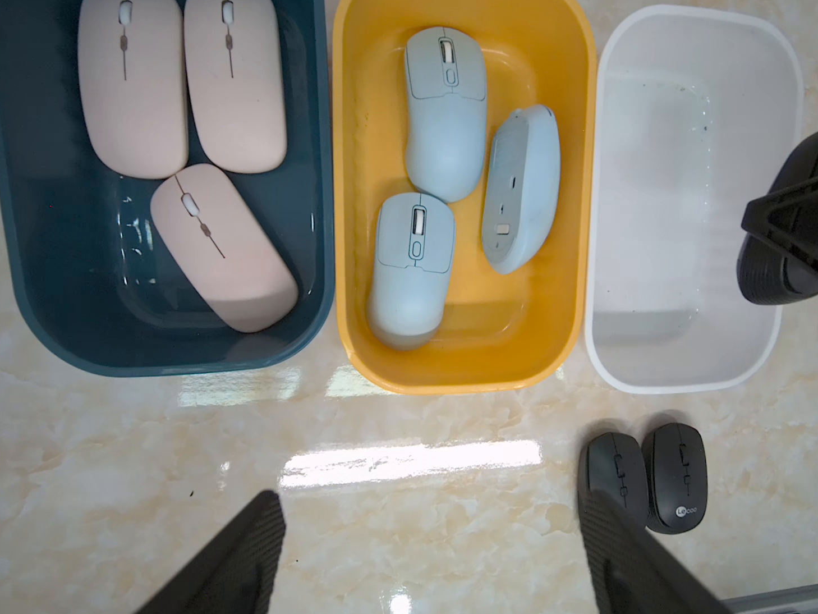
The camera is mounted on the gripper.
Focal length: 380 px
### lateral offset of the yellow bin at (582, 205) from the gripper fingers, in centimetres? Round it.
10 cm to the right

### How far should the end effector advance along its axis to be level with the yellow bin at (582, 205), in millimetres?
184 mm

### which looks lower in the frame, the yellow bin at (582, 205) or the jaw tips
the jaw tips

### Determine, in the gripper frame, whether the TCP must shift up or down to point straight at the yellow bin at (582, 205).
up

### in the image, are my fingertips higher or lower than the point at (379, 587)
higher

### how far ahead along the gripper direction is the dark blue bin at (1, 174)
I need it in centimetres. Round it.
14 cm

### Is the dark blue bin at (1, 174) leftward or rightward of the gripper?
left

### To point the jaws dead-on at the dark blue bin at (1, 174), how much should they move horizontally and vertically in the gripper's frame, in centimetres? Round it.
22 cm to the left and 6 cm up

